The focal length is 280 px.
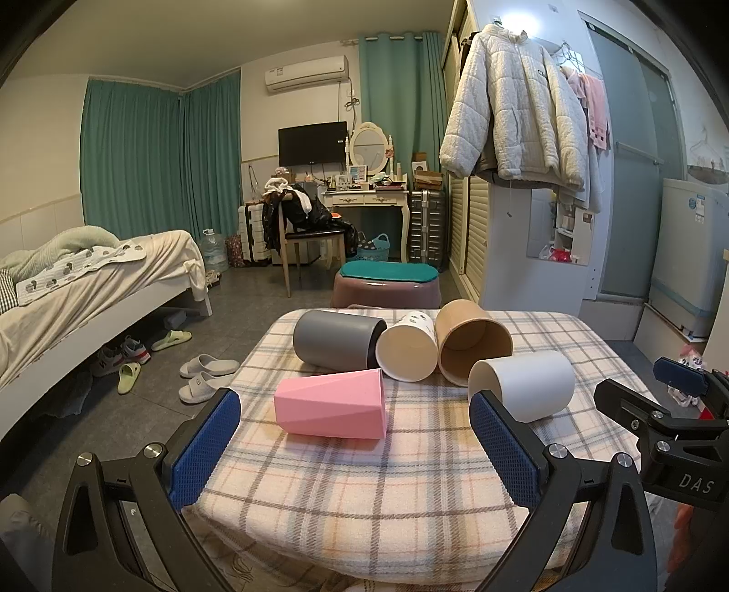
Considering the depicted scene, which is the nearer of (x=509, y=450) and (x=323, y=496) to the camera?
(x=509, y=450)

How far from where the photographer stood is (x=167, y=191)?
2675 mm

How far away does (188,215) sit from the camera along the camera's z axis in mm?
3111

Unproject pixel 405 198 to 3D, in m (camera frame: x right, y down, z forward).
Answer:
(0.422, -0.941, 2.170)

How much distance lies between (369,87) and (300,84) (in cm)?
73.3

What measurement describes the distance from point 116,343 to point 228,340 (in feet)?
2.270

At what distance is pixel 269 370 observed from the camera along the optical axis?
0.349 meters

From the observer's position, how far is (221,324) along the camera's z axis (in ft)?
5.252

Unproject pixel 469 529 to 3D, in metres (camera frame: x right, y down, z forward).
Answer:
(0.085, 0.161, 0.147)

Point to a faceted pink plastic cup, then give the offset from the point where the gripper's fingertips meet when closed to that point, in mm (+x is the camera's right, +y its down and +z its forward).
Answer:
(333, 400), offset (-17, 38, 92)

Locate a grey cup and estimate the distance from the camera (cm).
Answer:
[335,339], 31.3 cm

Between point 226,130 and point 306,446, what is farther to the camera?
point 226,130

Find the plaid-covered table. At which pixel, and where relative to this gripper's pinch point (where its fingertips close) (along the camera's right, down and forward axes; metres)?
[409, 478], offset (0.046, 0.104, 0.070)

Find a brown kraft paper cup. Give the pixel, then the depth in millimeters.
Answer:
(473, 341), 336 millimeters

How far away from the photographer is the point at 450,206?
7.226 ft

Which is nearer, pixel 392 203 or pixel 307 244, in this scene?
pixel 392 203

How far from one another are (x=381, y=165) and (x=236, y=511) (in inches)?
107.71

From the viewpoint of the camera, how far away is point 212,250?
2.561m

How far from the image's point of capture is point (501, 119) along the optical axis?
735mm

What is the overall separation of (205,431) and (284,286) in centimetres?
218.2

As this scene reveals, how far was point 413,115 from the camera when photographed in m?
2.178
